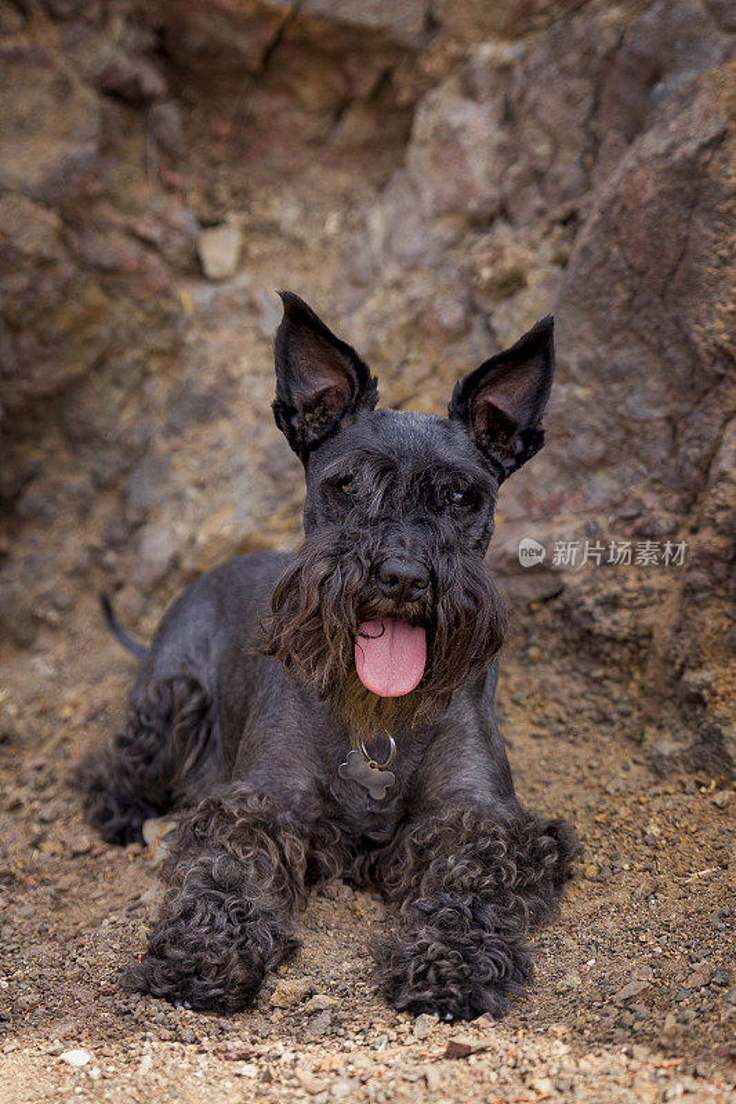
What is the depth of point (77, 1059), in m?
2.895
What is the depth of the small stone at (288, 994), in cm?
332.4
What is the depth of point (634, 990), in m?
3.059
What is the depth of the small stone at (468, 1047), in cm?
284.4
